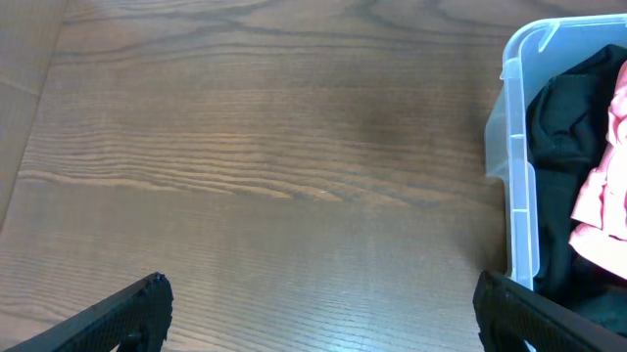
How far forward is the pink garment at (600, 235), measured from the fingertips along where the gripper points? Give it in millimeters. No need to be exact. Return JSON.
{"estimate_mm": 115}

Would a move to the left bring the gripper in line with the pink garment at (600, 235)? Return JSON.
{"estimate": false}

